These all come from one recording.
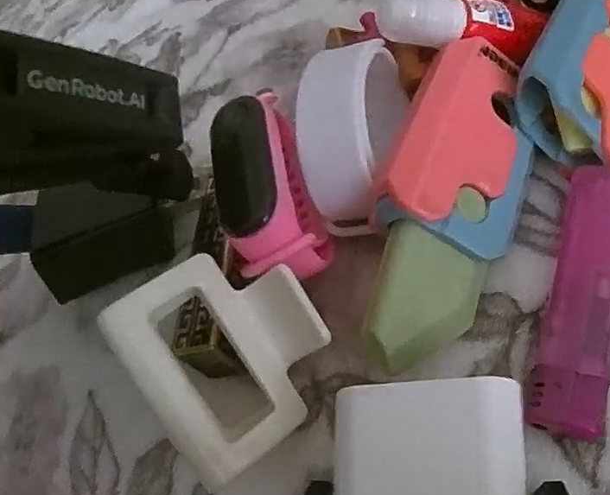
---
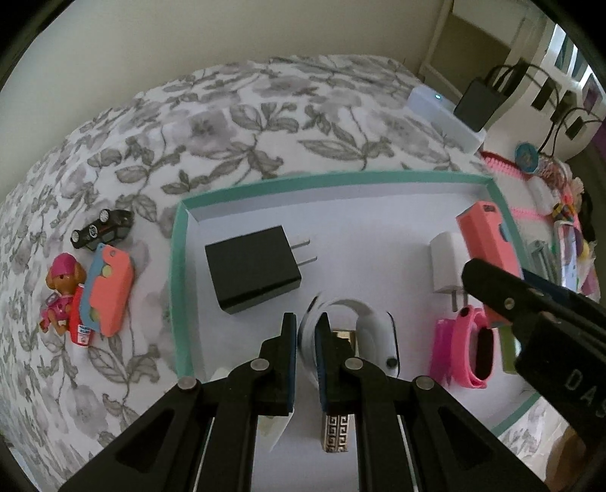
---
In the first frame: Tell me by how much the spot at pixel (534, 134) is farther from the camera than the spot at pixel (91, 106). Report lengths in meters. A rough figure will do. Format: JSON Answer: {"result_m": 0.04}
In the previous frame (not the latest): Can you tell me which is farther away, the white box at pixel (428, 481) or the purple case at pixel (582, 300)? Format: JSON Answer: {"result": "purple case"}
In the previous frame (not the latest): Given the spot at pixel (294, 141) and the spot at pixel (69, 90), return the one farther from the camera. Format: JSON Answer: {"result": "spot at pixel (294, 141)"}
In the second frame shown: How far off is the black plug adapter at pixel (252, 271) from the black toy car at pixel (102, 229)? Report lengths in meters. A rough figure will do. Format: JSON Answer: {"result_m": 0.15}
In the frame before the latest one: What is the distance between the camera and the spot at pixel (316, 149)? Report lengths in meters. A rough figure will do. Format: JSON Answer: {"result_m": 0.14}
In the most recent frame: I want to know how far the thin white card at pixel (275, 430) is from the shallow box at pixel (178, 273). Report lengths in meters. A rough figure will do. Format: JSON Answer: {"result_m": 0.11}
